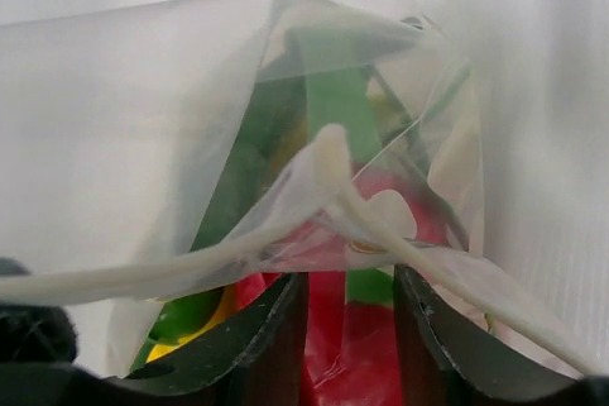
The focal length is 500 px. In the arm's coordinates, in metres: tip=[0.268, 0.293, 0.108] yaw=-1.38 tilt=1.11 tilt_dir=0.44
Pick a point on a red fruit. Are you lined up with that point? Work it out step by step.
Red fruit: at (355, 405)
Going straight down, the gripper lands at: (367, 275)
Offset right in the picture ≈ -0.005 m
Offset up in the picture ≈ -0.041 m
Picture right, in the arm's axes = (cos(yaw), sin(yaw)) = (cos(-1.38), sin(-1.38)) = (0.190, -0.982)
Picture up, in the arm's axes = (-sin(yaw), cos(yaw)) = (0.982, 0.190)
Move = offset right · picture right + offset up · picture up = -0.005 · (0.190, -0.982) + (-0.041) · (0.982, 0.190) = (-0.041, -0.003) m
New position = tip + move = (0.268, 0.293) + (-0.041, -0.003) = (0.227, 0.290) m
Distance to move = √((-0.041)² + (-0.003)²) = 0.041 m
Lined up (within 0.02 m)? 0.041 ≥ 0.02, so no
